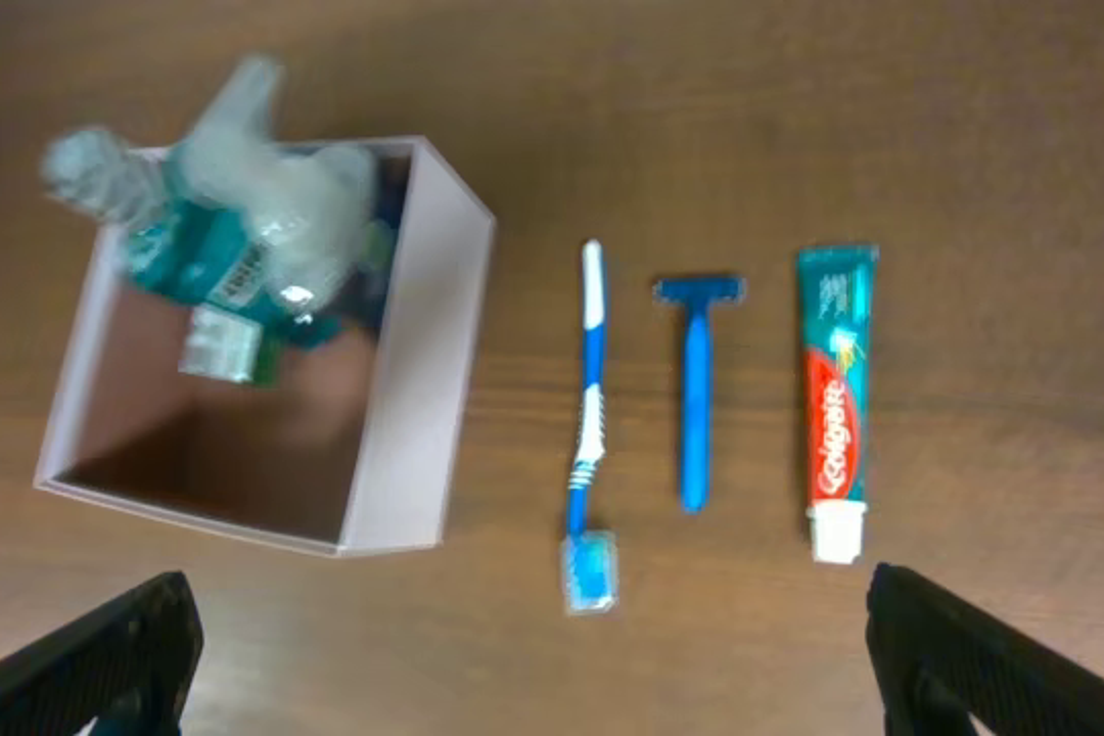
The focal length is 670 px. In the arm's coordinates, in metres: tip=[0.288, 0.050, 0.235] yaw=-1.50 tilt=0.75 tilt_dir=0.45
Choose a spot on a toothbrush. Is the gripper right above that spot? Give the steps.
Toothbrush: pixel (591, 544)
Going straight down, the gripper lands at: (683, 559)
Gap right in the image ≈ -0.043 m
Gap up in the image ≈ 0.007 m
Image right, in the arm's axes = (cos(yaw), sin(yaw)) = (cos(-1.50), sin(-1.50)) = (0.071, -0.997)
Image up, in the arm's axes = (-sin(yaw), cos(yaw)) = (0.997, 0.071)
Move = gap right × image right + gap up × image up = -0.043 × (0.071, -0.997) + 0.007 × (0.997, 0.071) = (0.004, 0.043) m
Goal = tip + move = (0.288, 0.050) + (0.004, 0.043) = (0.292, 0.093) m
Distance to move = √(0.004² + 0.043²) = 0.043 m
Lined up (within 0.02 m)? 0.043 ≥ 0.02, so no
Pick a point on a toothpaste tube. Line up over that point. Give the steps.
Toothpaste tube: pixel (837, 268)
Going straight down, the gripper lands at: (683, 559)
Gap right in the image ≈ 0.081 m
Gap up in the image ≈ 0.135 m
Image right, in the arm's axes = (cos(yaw), sin(yaw)) = (cos(-1.50), sin(-1.50)) = (0.071, -0.997)
Image up, in the arm's axes = (-sin(yaw), cos(yaw)) = (0.997, 0.071)
Move = gap right × image right + gap up × image up = 0.081 × (0.071, -0.997) + 0.135 × (0.997, 0.071) = (0.140, -0.071) m
Goal = tip + move = (0.288, 0.050) + (0.140, -0.071) = (0.428, -0.021) m
Distance to move = √(0.140² + (-0.071)²) = 0.157 m
Lined up before the move (within 0.02 m)? 0.157 ≥ 0.02, so no
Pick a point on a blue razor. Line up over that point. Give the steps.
Blue razor: pixel (696, 289)
Going straight down, the gripper lands at: (683, 559)
Gap right in the image ≈ 0.014 m
Gap up in the image ≈ 0.133 m
Image right, in the arm's axes = (cos(yaw), sin(yaw)) = (cos(-1.50), sin(-1.50)) = (0.071, -0.997)
Image up, in the arm's axes = (-sin(yaw), cos(yaw)) = (0.997, 0.071)
Move = gap right × image right + gap up × image up = 0.014 × (0.071, -0.997) + 0.133 × (0.997, 0.071) = (0.134, -0.005) m
Goal = tip + move = (0.288, 0.050) + (0.134, -0.005) = (0.422, 0.045) m
Distance to move = √(0.134² + (-0.005)²) = 0.134 m
Lined up before the move (within 0.02 m)? 0.134 ≥ 0.02, so no
